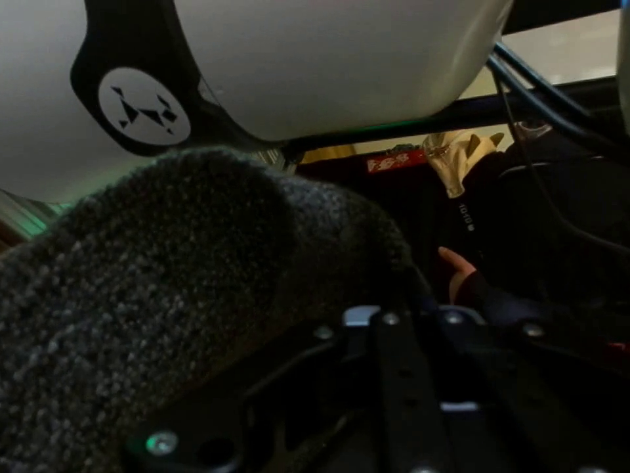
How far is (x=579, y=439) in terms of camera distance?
76 millimetres

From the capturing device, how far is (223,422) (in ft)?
0.294

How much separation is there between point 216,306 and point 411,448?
73mm

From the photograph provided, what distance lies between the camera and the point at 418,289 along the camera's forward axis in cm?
14.8

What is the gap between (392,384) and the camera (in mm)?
93

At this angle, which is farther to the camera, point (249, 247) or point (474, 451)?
point (249, 247)

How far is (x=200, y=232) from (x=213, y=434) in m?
0.057

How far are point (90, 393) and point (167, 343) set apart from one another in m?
0.021

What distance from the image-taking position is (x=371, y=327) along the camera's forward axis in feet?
0.414

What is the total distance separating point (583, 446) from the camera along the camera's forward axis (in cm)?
7.5

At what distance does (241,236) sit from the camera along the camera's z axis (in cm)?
13.5

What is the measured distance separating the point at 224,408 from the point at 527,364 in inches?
2.46

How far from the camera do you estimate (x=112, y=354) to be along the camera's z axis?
0.383 feet

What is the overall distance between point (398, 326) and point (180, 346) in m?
0.057

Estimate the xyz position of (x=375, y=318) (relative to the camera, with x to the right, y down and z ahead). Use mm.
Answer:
(16, 22, 130)

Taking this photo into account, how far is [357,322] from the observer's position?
135 millimetres

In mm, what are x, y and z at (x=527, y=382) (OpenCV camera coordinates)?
(42, 28, 94)

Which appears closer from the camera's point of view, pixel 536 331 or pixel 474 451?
pixel 474 451

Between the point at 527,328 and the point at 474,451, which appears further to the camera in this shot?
the point at 527,328

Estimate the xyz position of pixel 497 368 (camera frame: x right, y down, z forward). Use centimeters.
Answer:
(3.7, 2.7, 9.8)

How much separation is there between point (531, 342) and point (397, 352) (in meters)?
0.035
